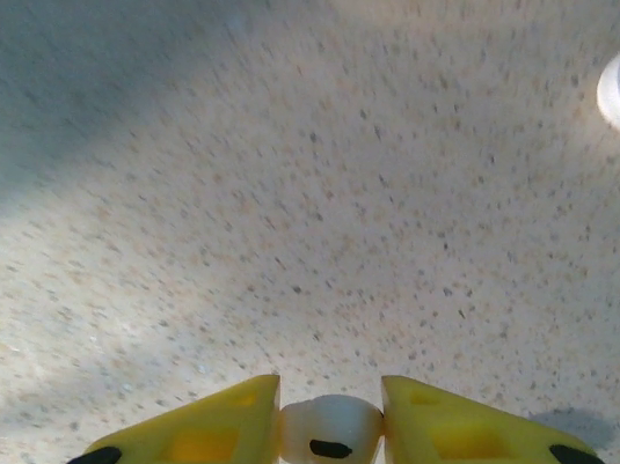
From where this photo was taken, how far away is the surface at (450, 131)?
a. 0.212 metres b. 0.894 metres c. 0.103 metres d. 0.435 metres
a
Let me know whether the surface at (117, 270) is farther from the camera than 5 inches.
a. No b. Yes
b
